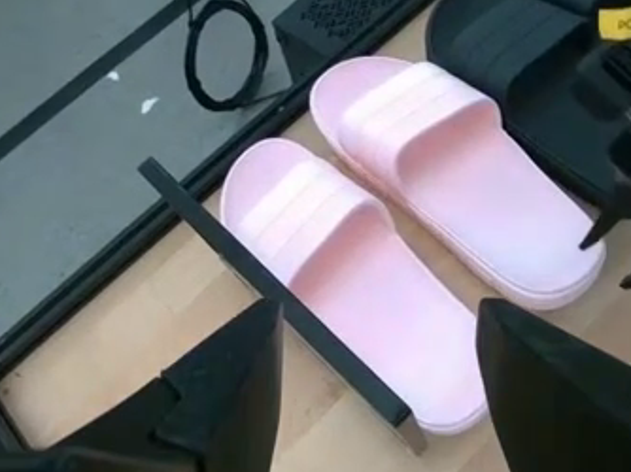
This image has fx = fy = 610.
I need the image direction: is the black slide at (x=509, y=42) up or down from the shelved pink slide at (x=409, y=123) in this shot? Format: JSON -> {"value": "up"}
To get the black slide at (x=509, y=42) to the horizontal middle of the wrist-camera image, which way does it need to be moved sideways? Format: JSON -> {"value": "left"}
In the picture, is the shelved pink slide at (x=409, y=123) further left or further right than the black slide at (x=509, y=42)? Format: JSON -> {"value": "left"}
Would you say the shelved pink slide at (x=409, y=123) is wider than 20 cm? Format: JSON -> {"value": false}
